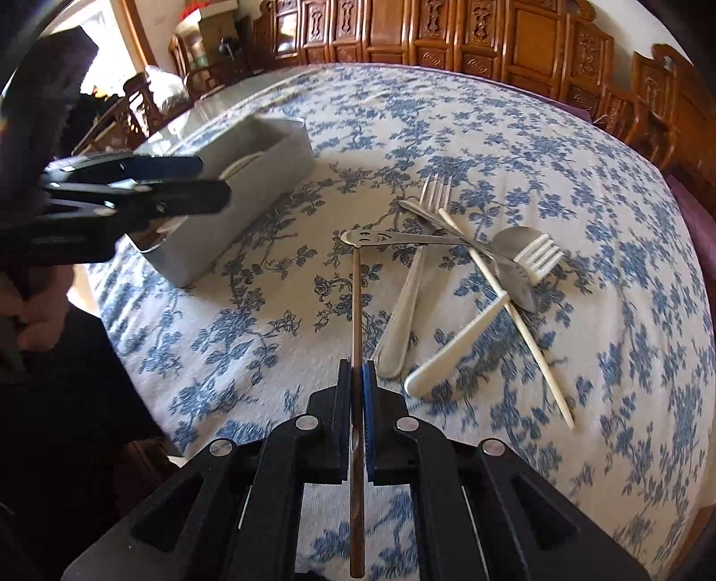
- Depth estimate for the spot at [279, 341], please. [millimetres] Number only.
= 178
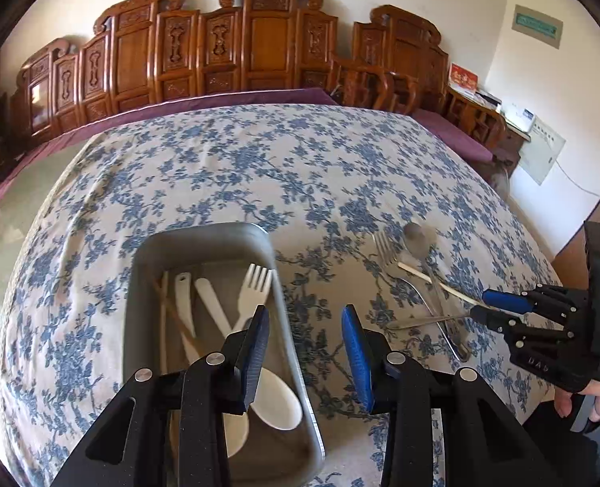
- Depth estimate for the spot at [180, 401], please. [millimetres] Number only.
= 62
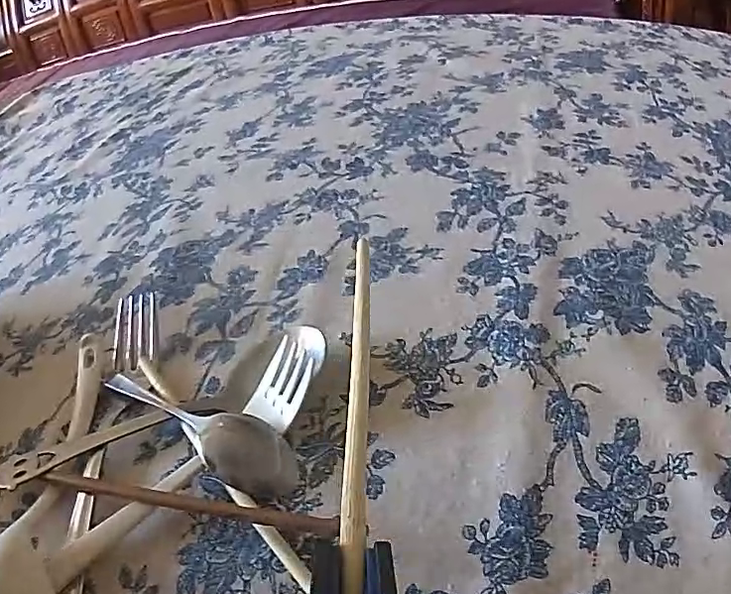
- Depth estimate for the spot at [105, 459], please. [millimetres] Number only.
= 246
